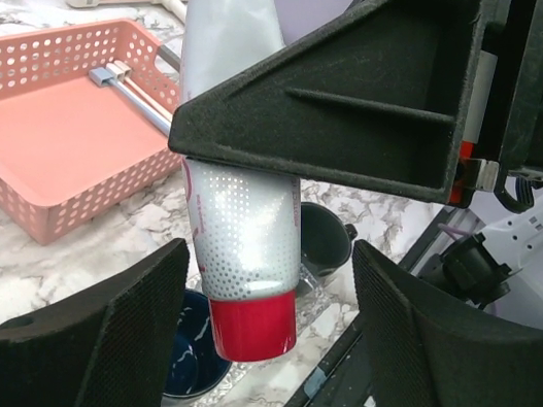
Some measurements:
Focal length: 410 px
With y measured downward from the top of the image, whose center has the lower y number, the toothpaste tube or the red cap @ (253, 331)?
The toothpaste tube
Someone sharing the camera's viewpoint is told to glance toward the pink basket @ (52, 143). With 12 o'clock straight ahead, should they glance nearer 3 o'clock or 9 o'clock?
9 o'clock
